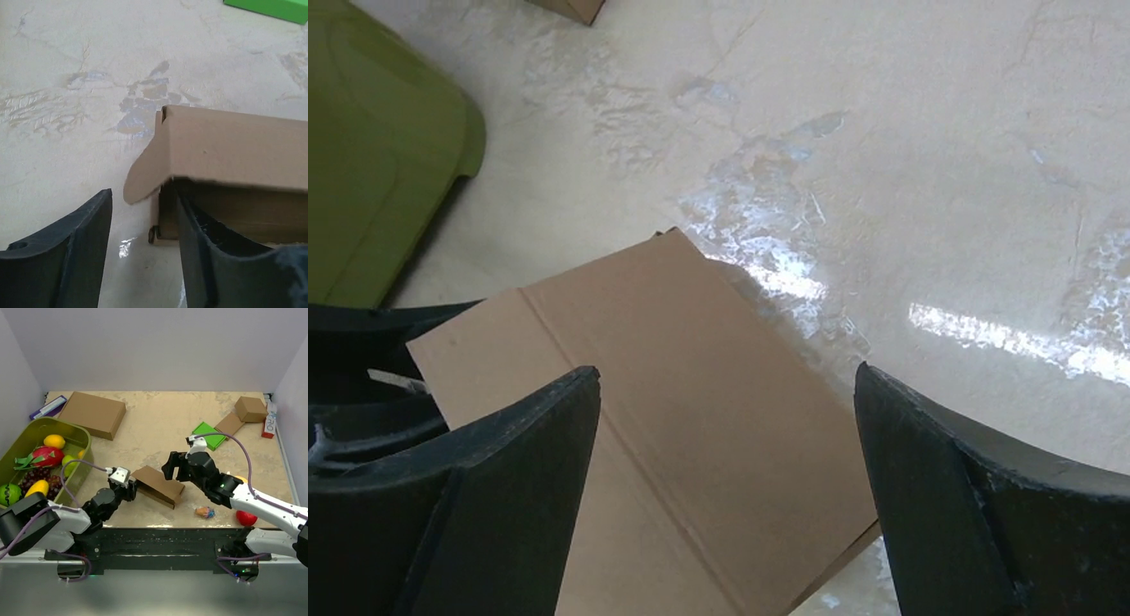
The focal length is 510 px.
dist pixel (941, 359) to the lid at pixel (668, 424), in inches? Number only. 5.7
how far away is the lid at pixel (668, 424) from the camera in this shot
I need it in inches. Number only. 8.3
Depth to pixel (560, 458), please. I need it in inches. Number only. 4.5
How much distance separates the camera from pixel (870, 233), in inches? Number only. 11.2
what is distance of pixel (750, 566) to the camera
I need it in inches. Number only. 7.3
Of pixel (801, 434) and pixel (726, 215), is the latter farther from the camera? Yes
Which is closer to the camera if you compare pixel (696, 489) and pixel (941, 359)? pixel (696, 489)
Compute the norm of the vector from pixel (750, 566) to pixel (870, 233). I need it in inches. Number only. 7.3
